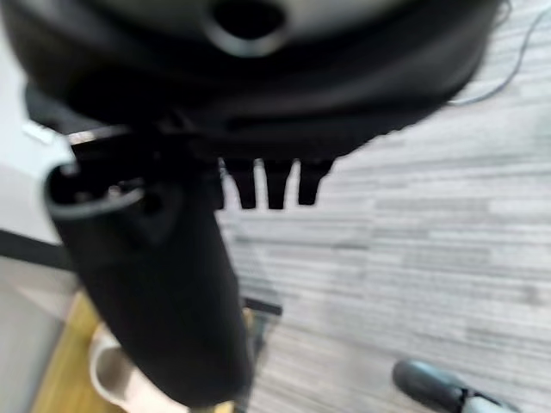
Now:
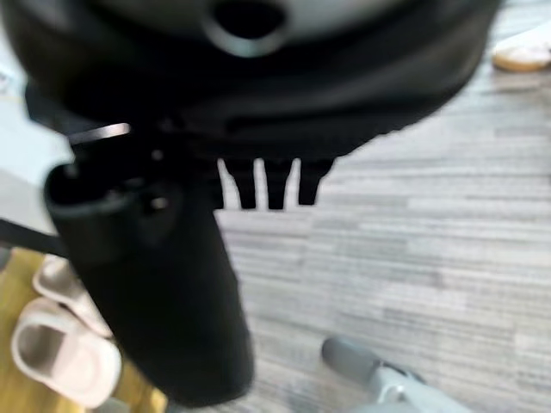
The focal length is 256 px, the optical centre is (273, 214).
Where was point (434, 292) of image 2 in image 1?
[528, 311]
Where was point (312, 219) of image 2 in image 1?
[373, 227]
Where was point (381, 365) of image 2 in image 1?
[470, 394]
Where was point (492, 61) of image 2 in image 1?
out of view
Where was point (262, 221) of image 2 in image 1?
[314, 231]
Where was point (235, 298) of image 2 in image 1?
on the gripper
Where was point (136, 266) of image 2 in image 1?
on the gripper
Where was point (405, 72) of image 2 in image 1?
on the gripper
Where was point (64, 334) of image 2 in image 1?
hidden
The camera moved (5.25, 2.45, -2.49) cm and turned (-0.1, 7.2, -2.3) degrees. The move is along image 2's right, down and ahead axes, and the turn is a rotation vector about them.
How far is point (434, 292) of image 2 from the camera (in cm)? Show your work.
Same point in image 1: (528, 311)
Lens distortion: too large to triangulate
Estimated depth: about 49.0 cm
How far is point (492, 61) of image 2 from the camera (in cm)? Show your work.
Same point in image 1: out of view, so can't triangulate
Estimated depth: about 59.8 cm
